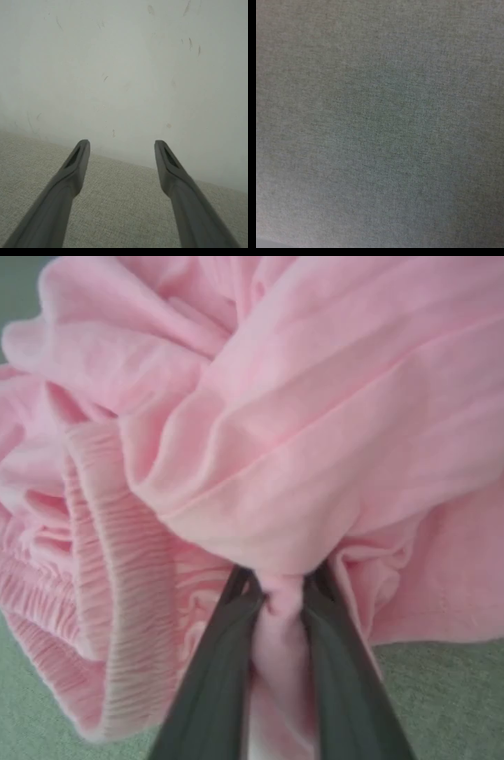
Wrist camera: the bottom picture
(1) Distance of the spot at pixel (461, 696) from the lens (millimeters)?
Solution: 104 mm
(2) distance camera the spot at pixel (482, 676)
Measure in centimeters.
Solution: 10.2 cm
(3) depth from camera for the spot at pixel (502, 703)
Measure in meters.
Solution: 0.100 m
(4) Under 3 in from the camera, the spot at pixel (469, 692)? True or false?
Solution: false
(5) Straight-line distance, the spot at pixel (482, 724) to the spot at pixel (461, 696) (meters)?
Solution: 0.011 m
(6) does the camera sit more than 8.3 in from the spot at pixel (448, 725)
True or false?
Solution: false
